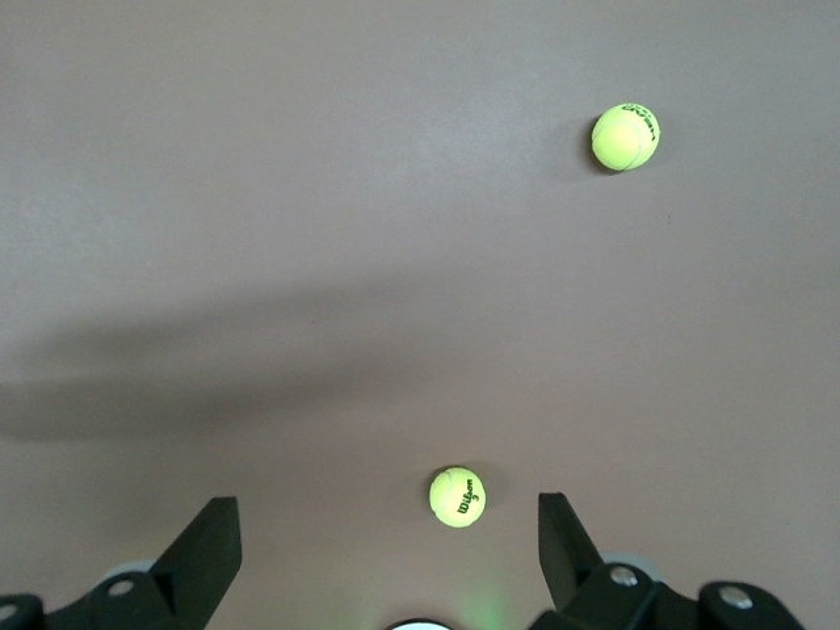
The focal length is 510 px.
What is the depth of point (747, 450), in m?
0.65
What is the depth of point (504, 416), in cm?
63.3
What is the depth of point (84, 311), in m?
0.59
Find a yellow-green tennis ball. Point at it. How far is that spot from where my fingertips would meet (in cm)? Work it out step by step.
Where the fingertips would meet: at (389, 502), depth ≈ 16.4 cm
Yellow-green tennis ball: at (625, 134), depth ≈ 51.3 cm
Ahead = object depth − fingertip depth = 51.3 − 16.4 = 34.9 cm
Right of the fingertips ≈ 21.6 cm
Down from the fingertips ≈ -24.5 cm
Total distance = √(ahead² + right² + down²) = √(34.9² + 21.6² + (-24.5)²) = 47.8 cm
